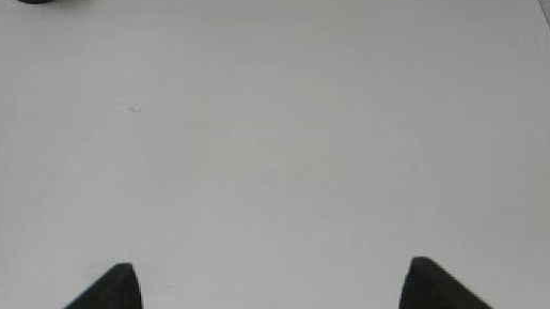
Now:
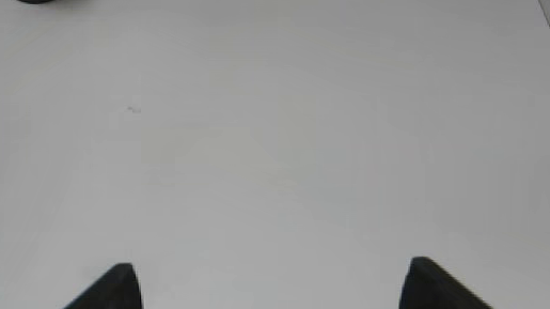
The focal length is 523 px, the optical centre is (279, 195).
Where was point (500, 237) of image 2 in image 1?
[499, 238]
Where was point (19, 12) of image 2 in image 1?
[19, 12]
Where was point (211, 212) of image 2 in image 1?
[212, 212]
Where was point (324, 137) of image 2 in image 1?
[324, 137]
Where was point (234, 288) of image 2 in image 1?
[234, 288]
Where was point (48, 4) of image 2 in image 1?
[48, 4]
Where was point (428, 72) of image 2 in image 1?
[428, 72]
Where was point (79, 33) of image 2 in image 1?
[79, 33]
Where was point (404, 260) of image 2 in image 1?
[403, 260]
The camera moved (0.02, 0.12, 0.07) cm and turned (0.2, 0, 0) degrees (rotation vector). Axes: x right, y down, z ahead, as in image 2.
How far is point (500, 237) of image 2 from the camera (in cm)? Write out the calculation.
Same point in image 1: (499, 238)
Lens distortion: small
With the camera's turn undone = (499, 238) rotated by (-0.2, 0, 0) degrees = (499, 240)
Shift in y = 240 - 237 = 3 px, too small to triangulate
Depth ≈ 38.6 cm
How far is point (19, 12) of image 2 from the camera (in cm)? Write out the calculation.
Same point in image 1: (19, 12)
Lens distortion: small
With the camera's turn undone = (19, 12) rotated by (-0.2, 0, 0) degrees = (19, 14)
Shift in y = 14 - 12 = 2 px, too small to triangulate
Depth ≈ 49.6 cm
